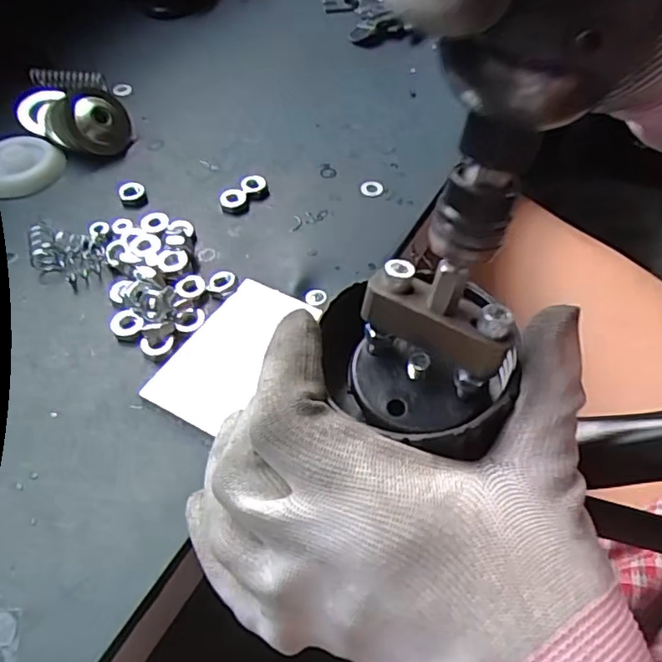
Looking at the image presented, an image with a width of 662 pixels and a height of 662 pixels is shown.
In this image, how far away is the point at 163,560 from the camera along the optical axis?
0.21m

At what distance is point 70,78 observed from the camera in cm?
39.0

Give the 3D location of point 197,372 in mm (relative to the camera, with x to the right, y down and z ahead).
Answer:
(-56, 17, 252)

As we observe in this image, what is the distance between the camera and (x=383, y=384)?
0.621 ft

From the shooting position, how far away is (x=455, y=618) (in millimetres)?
149

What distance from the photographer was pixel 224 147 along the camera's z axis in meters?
0.36

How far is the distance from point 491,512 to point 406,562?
27 millimetres

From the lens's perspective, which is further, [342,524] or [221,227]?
[221,227]

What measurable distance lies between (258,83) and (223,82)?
0.091ft

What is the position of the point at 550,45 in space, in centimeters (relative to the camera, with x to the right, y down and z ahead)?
(4.0, -5.2, 11.0)

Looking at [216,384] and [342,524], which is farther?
[216,384]

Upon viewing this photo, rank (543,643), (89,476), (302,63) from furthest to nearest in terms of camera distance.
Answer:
(302,63) → (89,476) → (543,643)

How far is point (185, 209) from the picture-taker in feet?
1.05

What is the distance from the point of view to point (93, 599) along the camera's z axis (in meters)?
0.20

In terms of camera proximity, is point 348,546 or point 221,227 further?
point 221,227

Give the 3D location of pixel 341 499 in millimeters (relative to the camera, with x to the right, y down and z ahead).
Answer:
(3, 43, 154)

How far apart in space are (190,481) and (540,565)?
12.7 centimetres

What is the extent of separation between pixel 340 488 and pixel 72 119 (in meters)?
0.29

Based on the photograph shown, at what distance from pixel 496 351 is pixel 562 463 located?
0.124 ft

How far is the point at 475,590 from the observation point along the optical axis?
14.8 cm

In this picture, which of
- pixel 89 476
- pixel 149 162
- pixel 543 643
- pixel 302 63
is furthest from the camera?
pixel 302 63

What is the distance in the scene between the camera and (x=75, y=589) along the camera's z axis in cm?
20.2

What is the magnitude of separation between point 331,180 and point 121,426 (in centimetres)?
17.6
